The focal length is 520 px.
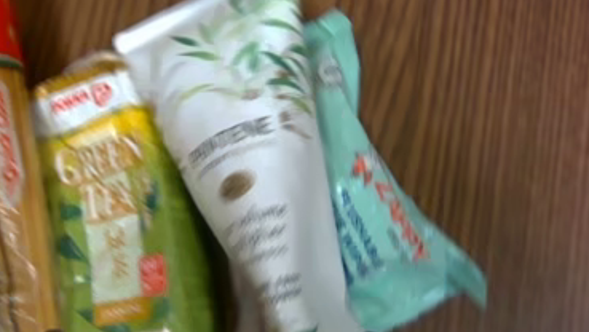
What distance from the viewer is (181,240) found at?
204 millimetres

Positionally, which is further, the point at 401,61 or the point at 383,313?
the point at 401,61

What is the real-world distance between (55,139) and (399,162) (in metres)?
0.150

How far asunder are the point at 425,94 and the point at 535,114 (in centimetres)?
4.5

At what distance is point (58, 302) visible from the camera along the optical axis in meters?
0.200

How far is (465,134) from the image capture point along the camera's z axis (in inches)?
9.25

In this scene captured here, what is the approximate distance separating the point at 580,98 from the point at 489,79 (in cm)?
3.6

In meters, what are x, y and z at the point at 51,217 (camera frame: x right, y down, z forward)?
(-0.104, 0.022, 0.209)

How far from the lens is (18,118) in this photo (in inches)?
8.15

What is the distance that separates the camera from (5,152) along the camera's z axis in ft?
0.656

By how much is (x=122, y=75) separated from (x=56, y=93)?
0.032 metres

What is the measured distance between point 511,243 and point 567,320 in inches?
1.35

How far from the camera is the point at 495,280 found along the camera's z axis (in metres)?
0.222

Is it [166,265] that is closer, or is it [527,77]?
[166,265]

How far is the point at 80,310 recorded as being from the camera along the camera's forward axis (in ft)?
0.657

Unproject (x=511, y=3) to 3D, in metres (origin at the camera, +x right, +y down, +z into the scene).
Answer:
(0.094, -0.071, 0.246)

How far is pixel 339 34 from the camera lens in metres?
0.239

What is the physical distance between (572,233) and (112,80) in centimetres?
19.8

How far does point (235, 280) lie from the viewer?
0.225m

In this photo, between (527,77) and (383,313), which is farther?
(527,77)

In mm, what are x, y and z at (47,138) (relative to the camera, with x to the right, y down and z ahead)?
(-109, -12, 214)
